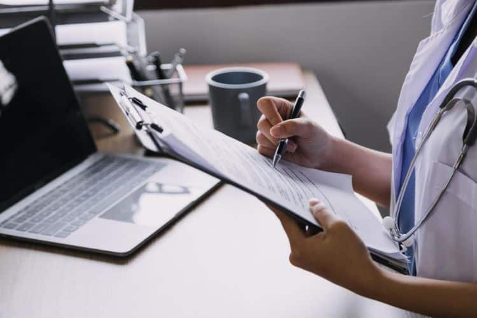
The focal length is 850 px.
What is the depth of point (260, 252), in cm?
88.0
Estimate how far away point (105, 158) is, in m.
1.08
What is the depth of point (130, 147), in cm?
112.8
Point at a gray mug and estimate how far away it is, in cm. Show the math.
Location: (236, 100)
Endpoints: (236, 67), (237, 139)
Apparent size = √((237 - 236)² + (139 - 67)²) = 72 px
Real size ≈ 9.2 cm
Distance from the camera = focal length · real size / apparent size = 850 · 9.2 / 72 = 108.6 cm
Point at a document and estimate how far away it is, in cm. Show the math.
Location: (263, 174)
Endpoints: (108, 85), (398, 250)
Apparent size = √((398 - 108)² + (250 - 85)²) = 334 px
Real size ≈ 31.5 cm
Distance from the camera = focal length · real size / apparent size = 850 · 31.5 / 334 = 80.2 cm
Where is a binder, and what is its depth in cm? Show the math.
Location: (158, 146)
Endpoints: (109, 85), (407, 273)
Apparent size = √((407 - 109)² + (273 - 85)²) = 352 px
Real size ≈ 31.0 cm
Distance from the camera = focal length · real size / apparent size = 850 · 31.0 / 352 = 74.9 cm
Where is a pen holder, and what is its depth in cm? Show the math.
Location: (166, 86)
Endpoints: (133, 81), (183, 91)
Apparent size = √((183 - 133)² + (91 - 81)²) = 51 px
Real size ≈ 6.8 cm
Distance from the camera = focal length · real size / apparent size = 850 · 6.8 / 51 = 113.3 cm
